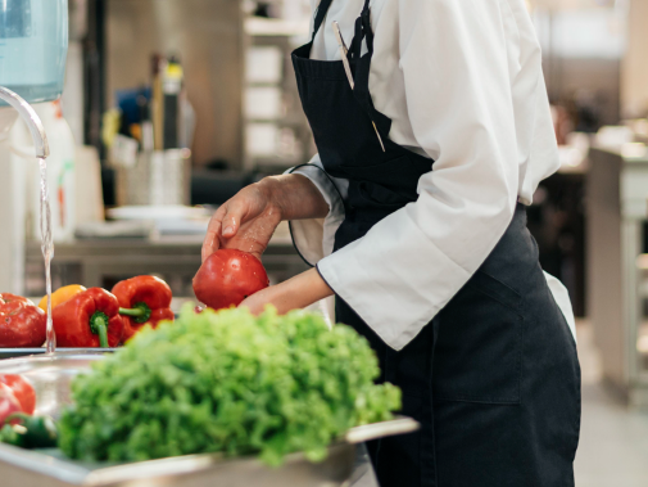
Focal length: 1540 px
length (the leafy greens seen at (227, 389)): 0.250 metres.
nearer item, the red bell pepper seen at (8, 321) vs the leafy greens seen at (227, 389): The leafy greens.
